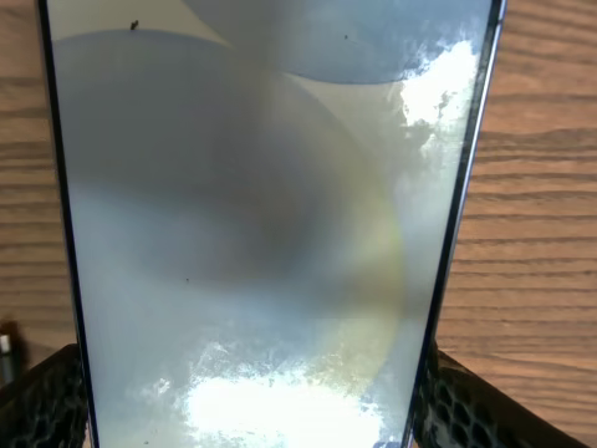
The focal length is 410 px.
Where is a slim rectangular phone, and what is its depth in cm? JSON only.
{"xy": [265, 120], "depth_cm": 6.6}
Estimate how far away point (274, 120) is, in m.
0.07
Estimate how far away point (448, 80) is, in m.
0.07
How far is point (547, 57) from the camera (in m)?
0.13
